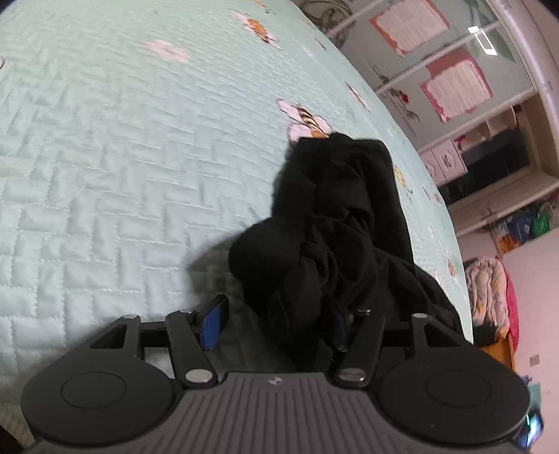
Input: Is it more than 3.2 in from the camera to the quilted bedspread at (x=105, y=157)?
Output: yes
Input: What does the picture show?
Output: A crumpled dark garment lies on a pale quilted bedspread in front of a black gripper, with shelves and folded fabrics in the background.
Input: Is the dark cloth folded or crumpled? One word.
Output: Crumpled
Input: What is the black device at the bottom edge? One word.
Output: Gripper
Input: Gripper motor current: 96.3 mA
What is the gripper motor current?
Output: 96.3 mA
